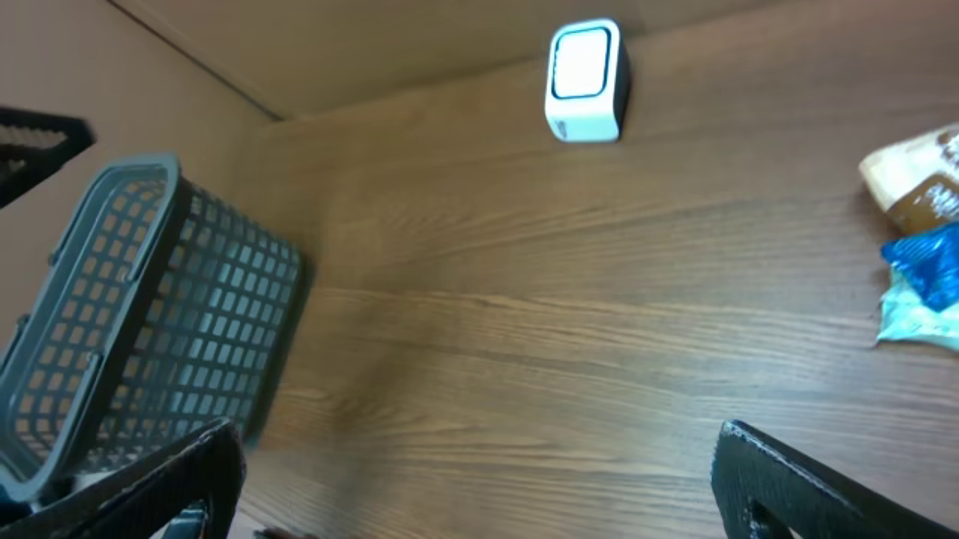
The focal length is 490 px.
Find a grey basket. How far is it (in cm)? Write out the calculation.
Position in the image: (152, 336)
Edge pixels: (91, 472), (221, 200)
Apparent span = √((221 − 91)² + (472 − 200)²) = 301 px
Actual span ≈ 35.8 cm
Depth = focal length × actual span / apparent span = 490 × 35.8 / 301 = 58.3 cm
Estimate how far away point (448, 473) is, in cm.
58.1
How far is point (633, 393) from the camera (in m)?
0.503
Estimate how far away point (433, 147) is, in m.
0.789
